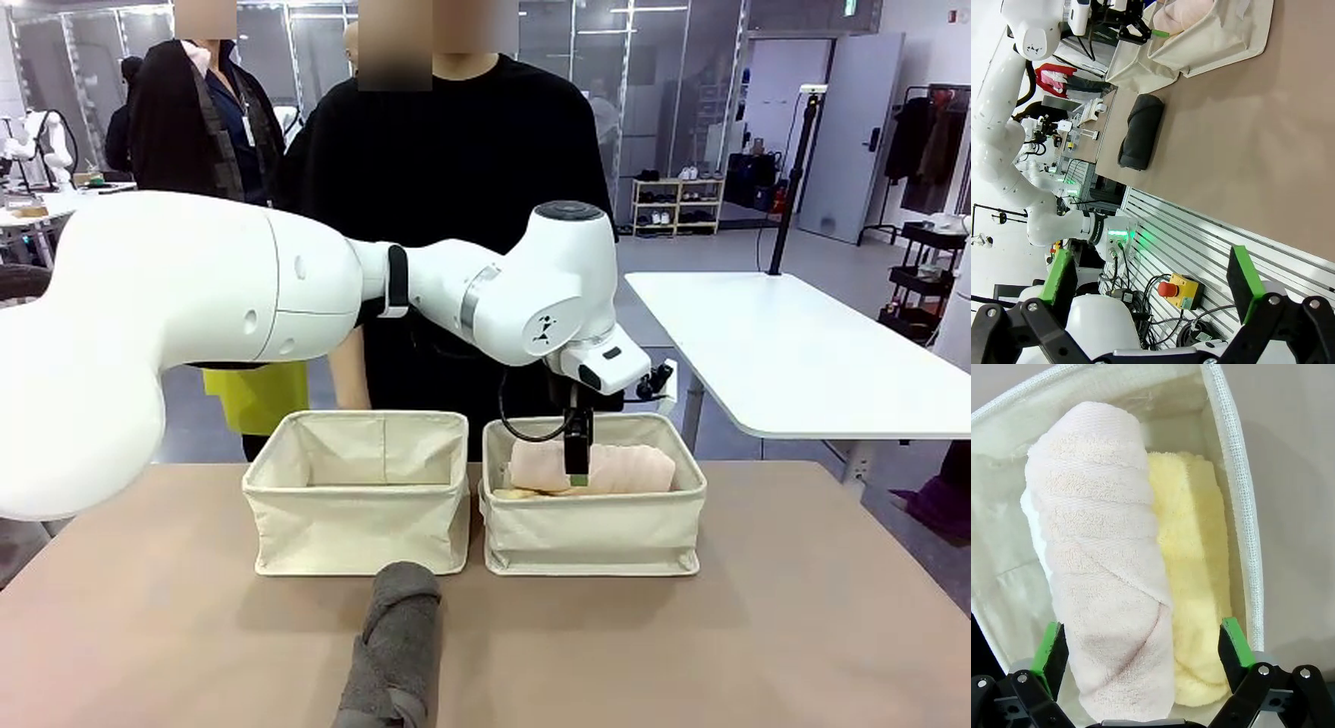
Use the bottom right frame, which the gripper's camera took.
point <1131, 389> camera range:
0.150 metres.
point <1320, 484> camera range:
0.210 metres.
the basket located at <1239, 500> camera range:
0.115 metres.
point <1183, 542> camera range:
0.190 metres.
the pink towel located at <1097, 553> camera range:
0.139 metres.
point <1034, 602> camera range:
0.271 metres.
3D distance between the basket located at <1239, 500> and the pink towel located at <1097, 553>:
0.074 metres.
